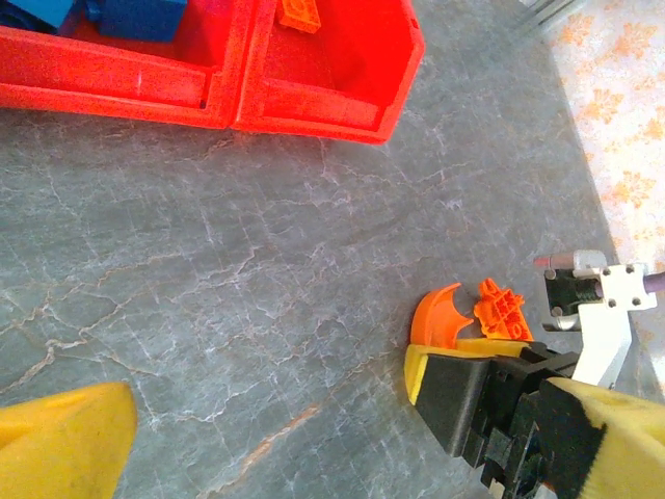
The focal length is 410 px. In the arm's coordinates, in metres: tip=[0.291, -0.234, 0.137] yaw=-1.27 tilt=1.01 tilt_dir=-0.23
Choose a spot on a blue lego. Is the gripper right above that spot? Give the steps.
Blue lego: pixel (137, 20)
Spot straight below the gripper: (165, 404)
Offset right in the image ≈ -0.046 m
Offset up in the image ≈ 0.186 m
Image right, in the arm's axes = (cos(yaw), sin(yaw)) = (cos(-1.27), sin(-1.27)) = (0.296, -0.955)
Image up, in the arm's axes = (-sin(yaw), cos(yaw)) = (0.955, 0.296)
Move = offset right × image right + offset up × image up = -0.046 × (0.296, -0.955) + 0.186 × (0.955, 0.296) = (0.164, 0.099) m
Goal = tip + move = (0.291, -0.234) + (0.164, 0.099) = (0.455, -0.135) m
Distance to move = √(0.164² + 0.099²) = 0.192 m
Lined up (within 0.02 m)? 0.192 ≥ 0.02, so no
